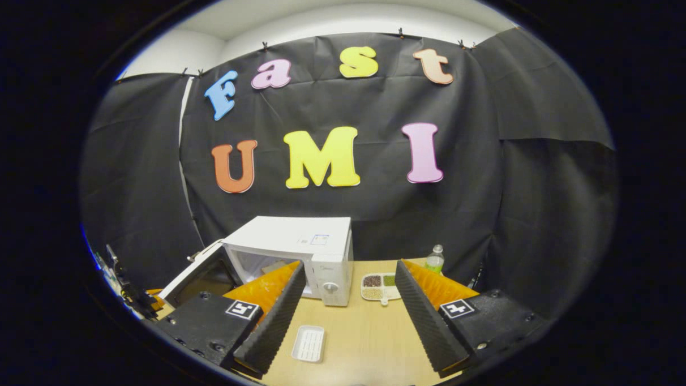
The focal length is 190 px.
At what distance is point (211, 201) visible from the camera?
91.8 centimetres

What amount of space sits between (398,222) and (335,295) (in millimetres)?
500

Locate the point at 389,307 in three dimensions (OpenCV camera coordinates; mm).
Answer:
(149, 415, 460)

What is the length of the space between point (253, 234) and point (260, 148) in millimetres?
523

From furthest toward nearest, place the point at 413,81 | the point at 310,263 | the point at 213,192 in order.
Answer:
1. the point at 213,192
2. the point at 413,81
3. the point at 310,263

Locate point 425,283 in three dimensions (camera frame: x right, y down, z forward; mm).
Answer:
(57, 71, 102)

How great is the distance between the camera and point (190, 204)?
3.048 feet

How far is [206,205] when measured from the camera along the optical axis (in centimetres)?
91.4

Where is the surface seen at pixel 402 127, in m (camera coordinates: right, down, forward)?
(0.275, -0.346, 0.760)

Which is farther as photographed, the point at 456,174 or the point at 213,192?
the point at 213,192

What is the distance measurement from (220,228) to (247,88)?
3.268ft

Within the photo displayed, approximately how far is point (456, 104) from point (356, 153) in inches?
23.11

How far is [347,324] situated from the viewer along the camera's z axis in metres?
0.407

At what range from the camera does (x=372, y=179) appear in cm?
82.6

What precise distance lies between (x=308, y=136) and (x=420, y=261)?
0.836 metres

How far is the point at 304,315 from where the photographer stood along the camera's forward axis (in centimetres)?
44.5

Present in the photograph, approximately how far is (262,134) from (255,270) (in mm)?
726

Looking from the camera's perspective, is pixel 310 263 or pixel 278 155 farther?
pixel 278 155

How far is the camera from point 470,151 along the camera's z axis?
0.694 m

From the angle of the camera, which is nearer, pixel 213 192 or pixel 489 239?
pixel 489 239

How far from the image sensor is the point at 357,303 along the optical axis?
19.69 inches

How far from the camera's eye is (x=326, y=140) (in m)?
0.833

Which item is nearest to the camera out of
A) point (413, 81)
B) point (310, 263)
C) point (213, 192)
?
point (310, 263)
